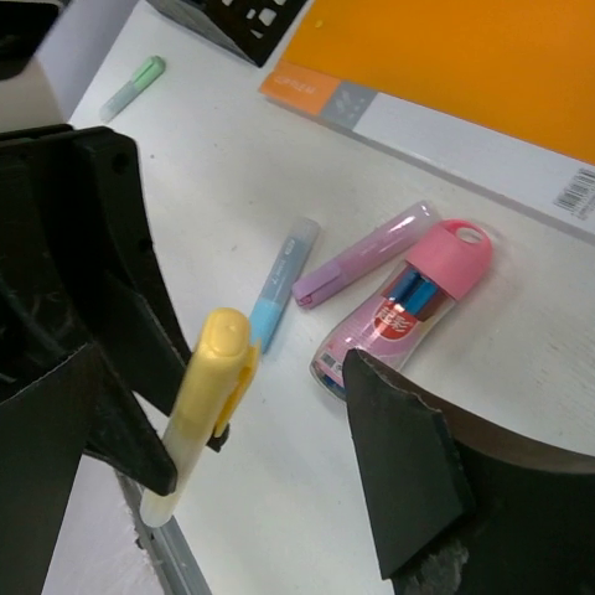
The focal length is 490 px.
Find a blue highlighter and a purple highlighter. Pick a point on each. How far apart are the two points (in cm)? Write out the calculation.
Blue highlighter: at (283, 279), depth ~ 38.9 cm
Purple highlighter: at (362, 253), depth ~ 34.7 cm
Offset across the image ~ 5.6 cm
Depth offset = 38.9 - 34.7 = 4.2 cm
Straight-line distance = sqrt(offset across the image**2 + depth offset**2) = sqrt(5.6**2 + 4.2**2) = 7.0 cm
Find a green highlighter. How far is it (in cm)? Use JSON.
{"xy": [133, 86], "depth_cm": 61.7}
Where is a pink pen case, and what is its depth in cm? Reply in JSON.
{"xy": [409, 304], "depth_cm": 29.1}
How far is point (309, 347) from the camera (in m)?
0.372
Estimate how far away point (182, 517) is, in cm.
41.1
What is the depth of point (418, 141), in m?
0.341
